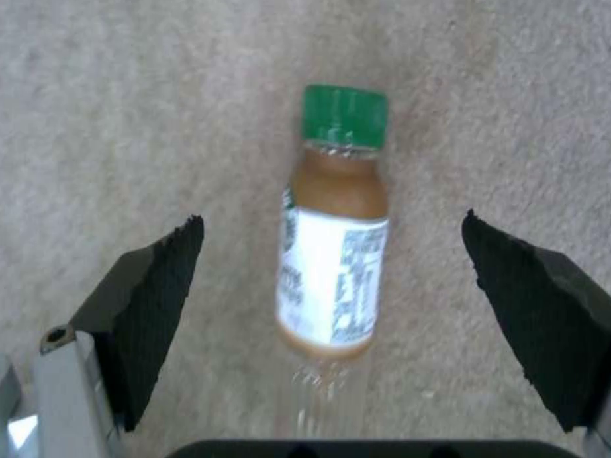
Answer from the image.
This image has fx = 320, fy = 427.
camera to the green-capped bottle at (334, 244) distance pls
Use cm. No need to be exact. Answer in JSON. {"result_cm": 14}
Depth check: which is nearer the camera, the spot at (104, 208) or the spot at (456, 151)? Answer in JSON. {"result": "spot at (456, 151)"}
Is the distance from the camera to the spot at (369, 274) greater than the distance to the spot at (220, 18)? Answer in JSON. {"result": false}
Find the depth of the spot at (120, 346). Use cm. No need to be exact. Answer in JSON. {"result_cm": 7}
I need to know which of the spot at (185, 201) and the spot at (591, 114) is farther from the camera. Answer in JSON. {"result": "spot at (185, 201)"}
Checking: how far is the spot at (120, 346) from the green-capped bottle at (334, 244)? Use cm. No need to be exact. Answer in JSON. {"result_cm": 9}
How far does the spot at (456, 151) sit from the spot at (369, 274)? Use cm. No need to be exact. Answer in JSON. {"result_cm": 7}
